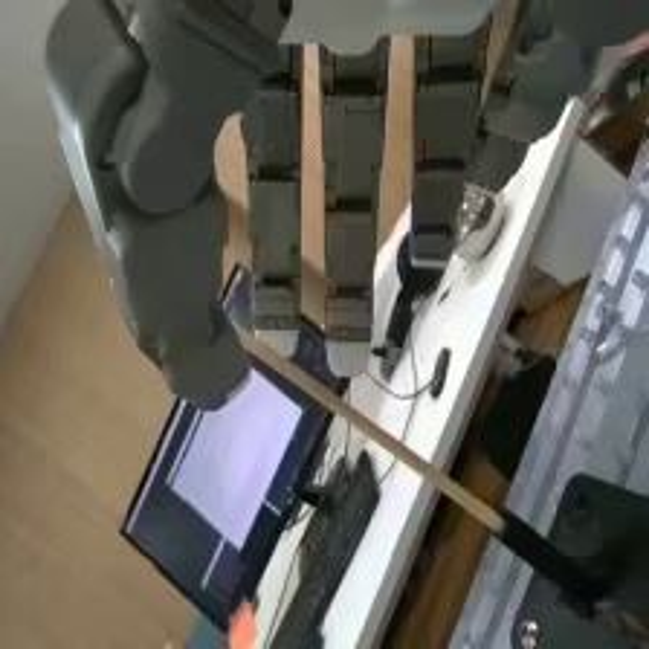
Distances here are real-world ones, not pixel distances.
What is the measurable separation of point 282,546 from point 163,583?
160.0 cm

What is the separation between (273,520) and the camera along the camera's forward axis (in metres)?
0.86

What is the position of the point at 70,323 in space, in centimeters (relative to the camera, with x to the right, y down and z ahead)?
(-160.2, 0.1, 244.9)

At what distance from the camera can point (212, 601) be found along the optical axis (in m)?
0.86

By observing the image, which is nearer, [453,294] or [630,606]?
[630,606]

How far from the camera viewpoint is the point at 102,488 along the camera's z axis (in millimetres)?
2379

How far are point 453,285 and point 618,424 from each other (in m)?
0.56

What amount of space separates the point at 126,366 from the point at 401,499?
7.659 ft

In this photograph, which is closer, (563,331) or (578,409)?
(578,409)

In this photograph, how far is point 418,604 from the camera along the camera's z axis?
5.489ft

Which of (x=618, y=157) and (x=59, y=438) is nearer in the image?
(x=618, y=157)

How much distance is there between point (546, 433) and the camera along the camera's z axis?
0.24 meters

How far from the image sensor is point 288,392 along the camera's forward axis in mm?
871

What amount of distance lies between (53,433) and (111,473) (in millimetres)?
398

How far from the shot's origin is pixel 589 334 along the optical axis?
0.778 ft

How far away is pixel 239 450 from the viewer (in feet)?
2.88

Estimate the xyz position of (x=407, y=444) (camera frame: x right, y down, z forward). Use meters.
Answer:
(0.122, 0.143, 0.618)
